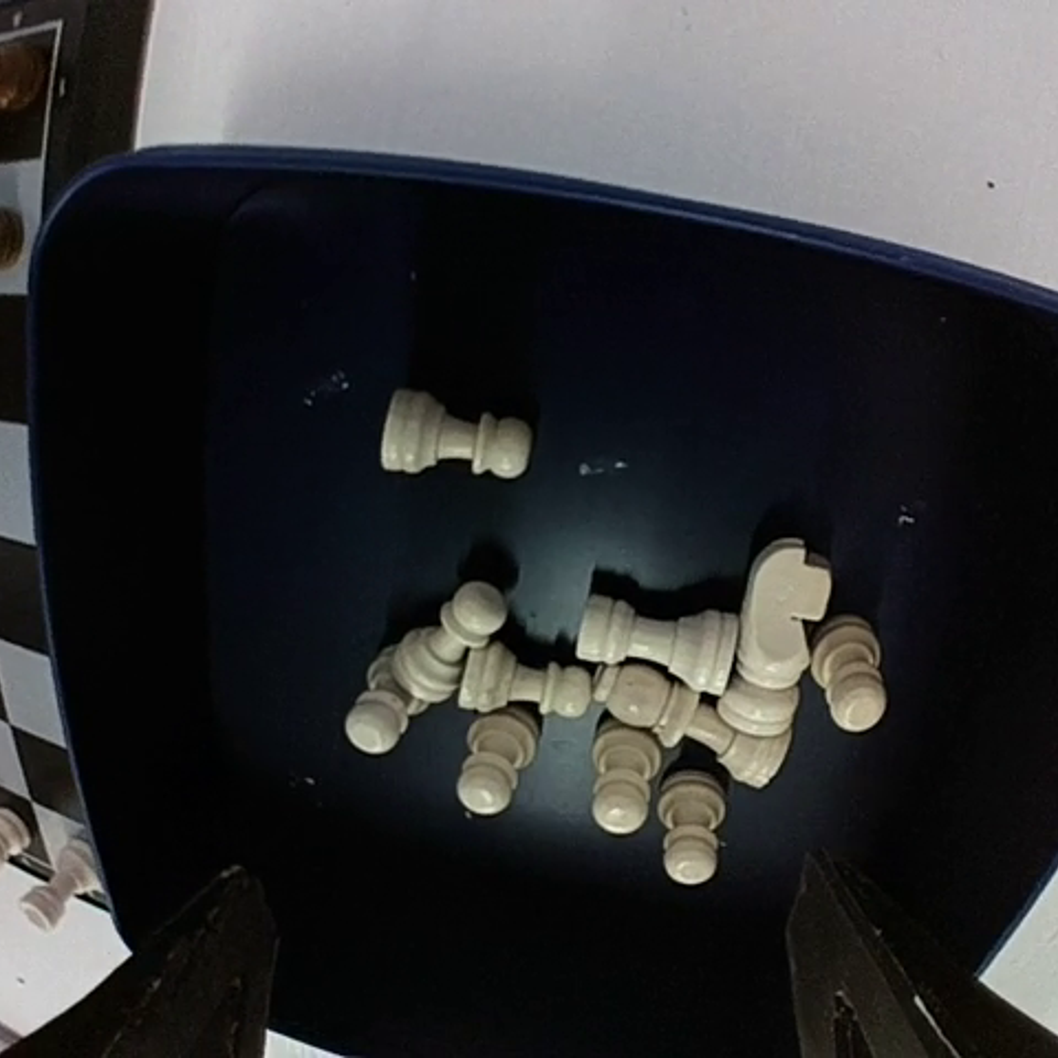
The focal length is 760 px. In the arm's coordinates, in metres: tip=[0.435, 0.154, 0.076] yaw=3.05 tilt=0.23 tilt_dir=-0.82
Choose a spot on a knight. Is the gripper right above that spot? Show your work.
Knight: pixel (783, 607)
Going straight down, the gripper lands at: (583, 685)
Error right in the image ≈ 0.038 m
Error up in the image ≈ 0.022 m
Image right, in the arm's axes = (cos(yaw), sin(yaw)) = (cos(3.05), sin(3.05)) = (-0.996, 0.091)
Image up, in the arm's axes = (-sin(yaw), cos(yaw)) = (-0.091, -0.996)
Move = error right × image right + error up × image up = 0.038 × (-0.996, 0.091) + 0.022 × (-0.091, -0.996) = (-0.040, -0.018) m
Goal = tip + move = (0.435, 0.154) + (-0.040, -0.018) = (0.395, 0.136) m
Distance to move = √((-0.040)² + (-0.018)²) = 0.044 m
Lined up (within 0.02 m)? 0.044 ≥ 0.02, so no
